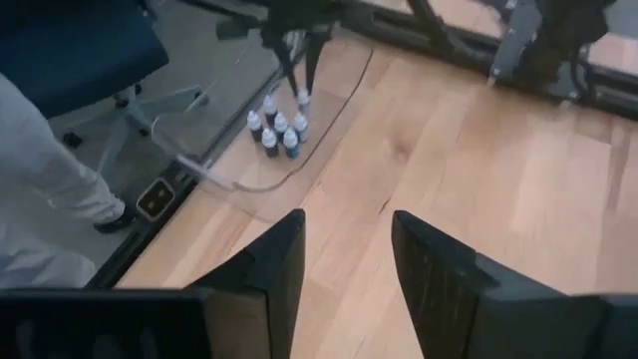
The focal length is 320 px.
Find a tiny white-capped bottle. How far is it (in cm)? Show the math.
Location: (300, 125)
Edges: (300, 113), (300, 142)
Size in the image = 142 - 113 = 29 px
True size ≈ 4.0 cm
Depth = focal length × true size / size in the image = 320 × 4.0 / 29 = 44.1 cm
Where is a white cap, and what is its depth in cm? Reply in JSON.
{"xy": [269, 139], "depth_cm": 42.0}
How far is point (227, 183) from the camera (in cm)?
43.2
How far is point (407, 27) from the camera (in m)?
0.557
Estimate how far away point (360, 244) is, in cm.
38.1
